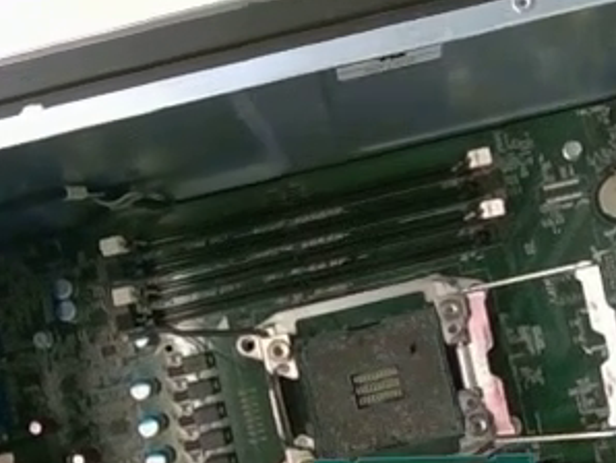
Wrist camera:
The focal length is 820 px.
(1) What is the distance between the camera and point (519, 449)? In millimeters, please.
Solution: 316 mm.
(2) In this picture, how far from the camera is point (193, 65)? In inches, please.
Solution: 7.5 in.
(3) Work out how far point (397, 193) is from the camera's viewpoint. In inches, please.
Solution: 13.1 in.
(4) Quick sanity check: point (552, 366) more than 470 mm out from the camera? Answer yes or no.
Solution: No.
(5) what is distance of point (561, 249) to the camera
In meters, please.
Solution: 0.324 m.
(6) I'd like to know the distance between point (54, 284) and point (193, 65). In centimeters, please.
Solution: 17.4 cm.
